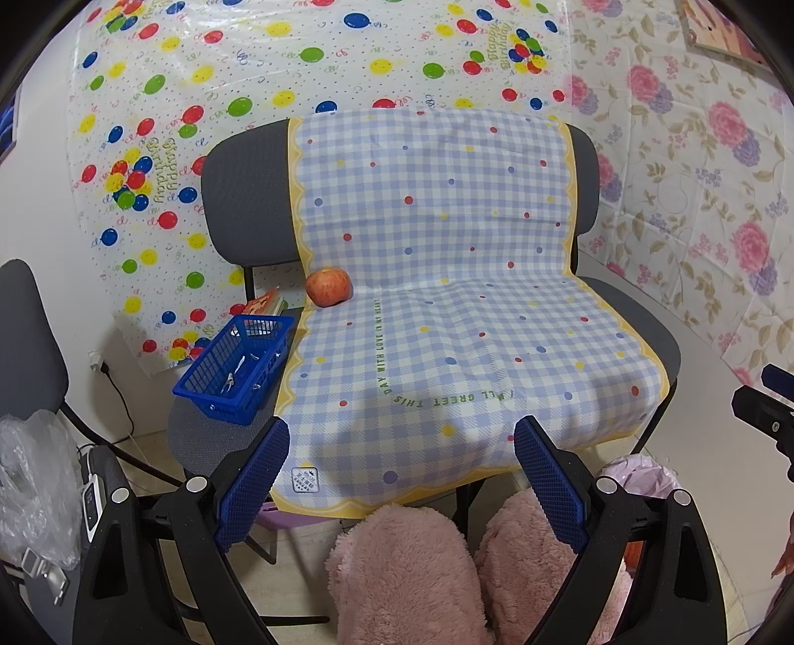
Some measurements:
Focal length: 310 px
1. Let me check the distance from the pink fuzzy garment at (403, 583) to the blue checked cloth at (467, 328). Roughly is fine. Spell it out.
Thirty-five centimetres.
2. The red apple at (329, 288): how wide? Roughly is fine. Spell it out.
Eight centimetres.
3. Which is the more distant of the pink fuzzy garment at (403, 583) and the red apple at (329, 288)?
The red apple.
4. What distance separates the blue checked cloth at (467, 328) from the camera? Roughly is fine. Spell it out.
Forty-five centimetres.
